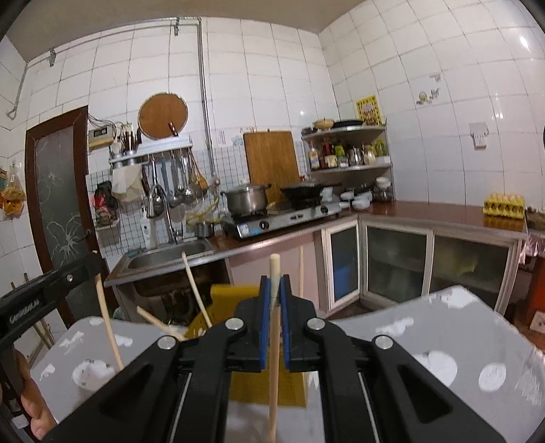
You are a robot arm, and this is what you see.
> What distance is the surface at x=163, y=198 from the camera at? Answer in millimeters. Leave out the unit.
1258
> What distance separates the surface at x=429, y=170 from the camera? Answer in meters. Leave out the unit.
1.334
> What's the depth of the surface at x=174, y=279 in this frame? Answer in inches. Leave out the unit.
39.0
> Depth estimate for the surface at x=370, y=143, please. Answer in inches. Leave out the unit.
67.4
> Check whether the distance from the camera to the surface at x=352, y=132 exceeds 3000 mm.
no
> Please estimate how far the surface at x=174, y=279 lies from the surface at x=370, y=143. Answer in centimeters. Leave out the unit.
181.2
